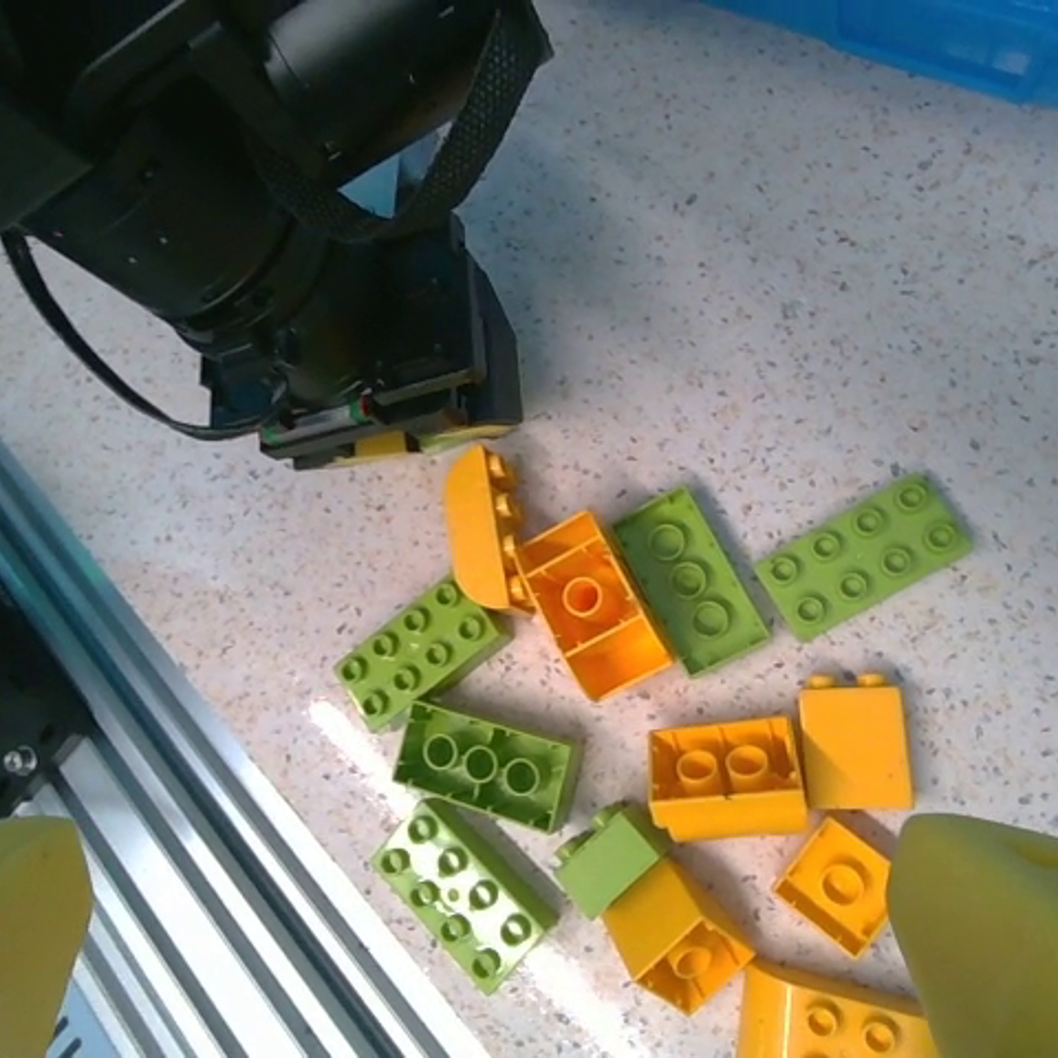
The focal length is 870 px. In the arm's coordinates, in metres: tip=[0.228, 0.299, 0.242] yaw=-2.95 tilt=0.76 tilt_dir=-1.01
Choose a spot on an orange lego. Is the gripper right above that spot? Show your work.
Orange lego: at (726, 781)
Where the gripper would land: (690, 783)
Offset right in the picture ~ 0.010 m
Offset up in the picture ~ 0.001 m
Picture right, in the arm's axes = (cos(yaw), sin(yaw)) = (cos(-2.95), sin(-2.95)) = (-0.982, -0.190)
Picture up, in the arm's axes = (-sin(yaw), cos(yaw)) = (0.190, -0.982)
Move = offset right * picture right + offset up * picture up = 0.010 * (-0.982, -0.190) + 0.001 * (0.190, -0.982) = (-0.010, -0.003) m
Goal = tip + move = (0.228, 0.299) + (-0.010, -0.003) = (0.218, 0.296) m
Length of the move = sqrt((-0.010)**2 + (-0.003)**2) = 0.010 m
Lined up (within 0.02 m)? 0.010 < 0.02, so yes
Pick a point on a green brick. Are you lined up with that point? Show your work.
Green brick: at (902, 534)
Where the gripper would land: (690, 783)
Offset right in the picture ~ 0.073 m
Offset up in the picture ~ 0.081 m
Picture right, in the arm's axes = (cos(yaw), sin(yaw)) = (cos(-2.95), sin(-2.95)) = (-0.982, -0.190)
Picture up, in the arm's axes = (-sin(yaw), cos(yaw)) = (0.190, -0.982)
Move = offset right * picture right + offset up * picture up = 0.073 * (-0.982, -0.190) + 0.081 * (0.190, -0.982) = (-0.056, -0.093) m
Goal = tip + move = (0.228, 0.299) + (-0.056, -0.093) = (0.172, 0.206) m
Length of the move = sqrt((-0.056)**2 + (-0.093)**2) = 0.109 m
Lined up (within 0.02 m)? 0.109 >= 0.02, so no
